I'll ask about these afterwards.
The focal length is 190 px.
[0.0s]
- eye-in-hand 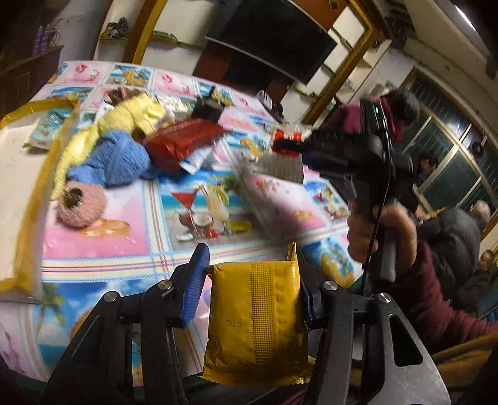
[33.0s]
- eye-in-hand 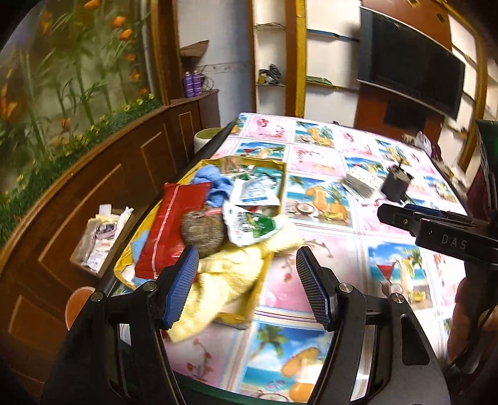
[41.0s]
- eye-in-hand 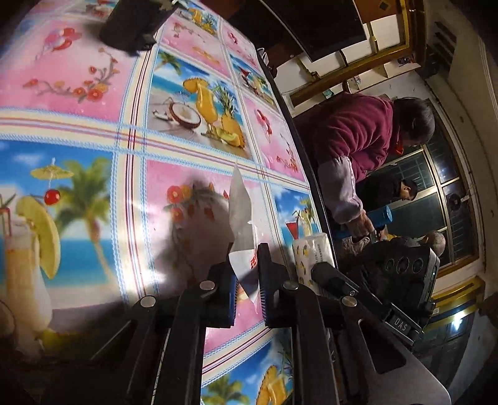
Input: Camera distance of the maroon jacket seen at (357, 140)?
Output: 528 millimetres
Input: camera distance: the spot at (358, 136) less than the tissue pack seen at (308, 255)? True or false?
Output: False
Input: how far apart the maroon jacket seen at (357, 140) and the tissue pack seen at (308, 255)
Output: 553 millimetres
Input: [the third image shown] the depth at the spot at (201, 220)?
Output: 128 millimetres
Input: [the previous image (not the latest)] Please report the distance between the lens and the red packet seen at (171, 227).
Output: 231 millimetres
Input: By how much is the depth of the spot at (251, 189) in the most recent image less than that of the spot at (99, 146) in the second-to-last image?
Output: 512 millimetres
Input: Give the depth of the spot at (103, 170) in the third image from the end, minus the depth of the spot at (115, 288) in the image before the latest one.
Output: -43 millimetres
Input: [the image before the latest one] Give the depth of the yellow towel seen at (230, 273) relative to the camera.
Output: 181 millimetres
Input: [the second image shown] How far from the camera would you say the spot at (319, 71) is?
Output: 1220 millimetres
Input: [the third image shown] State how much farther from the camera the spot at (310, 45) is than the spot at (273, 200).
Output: 1001 millimetres
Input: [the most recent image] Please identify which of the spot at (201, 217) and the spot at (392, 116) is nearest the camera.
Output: The spot at (201, 217)
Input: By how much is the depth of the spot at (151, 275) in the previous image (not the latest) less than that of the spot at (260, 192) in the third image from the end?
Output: 107 millimetres
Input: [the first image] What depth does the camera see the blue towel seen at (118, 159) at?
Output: 162 millimetres
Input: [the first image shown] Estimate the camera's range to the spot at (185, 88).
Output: 473 millimetres
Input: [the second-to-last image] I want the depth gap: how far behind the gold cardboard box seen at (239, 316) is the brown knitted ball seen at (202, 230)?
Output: 49 millimetres
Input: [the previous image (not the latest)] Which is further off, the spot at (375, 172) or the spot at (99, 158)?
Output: The spot at (99, 158)
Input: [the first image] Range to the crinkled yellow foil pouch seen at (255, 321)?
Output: 75 millimetres
